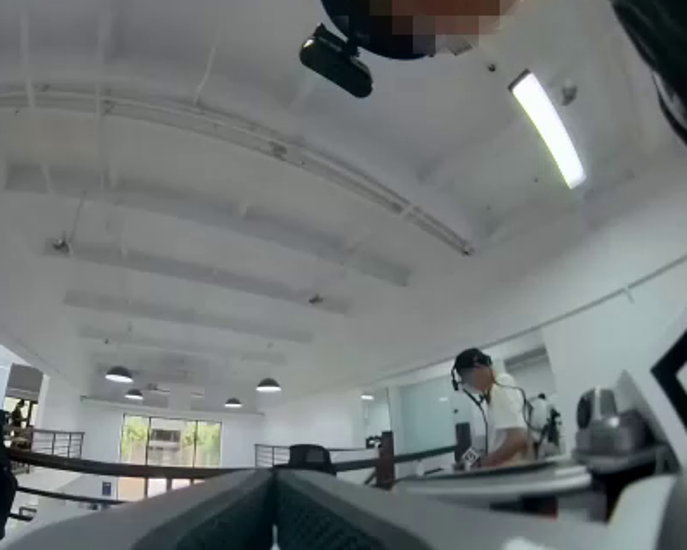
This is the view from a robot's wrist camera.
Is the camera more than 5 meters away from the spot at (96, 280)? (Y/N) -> N
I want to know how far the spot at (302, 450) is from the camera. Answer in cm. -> 143.4
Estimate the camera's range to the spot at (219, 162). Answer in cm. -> 231.3
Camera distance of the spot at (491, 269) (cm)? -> 346.3
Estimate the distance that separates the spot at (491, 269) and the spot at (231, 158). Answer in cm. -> 328.6
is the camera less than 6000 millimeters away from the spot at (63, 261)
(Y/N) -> Y
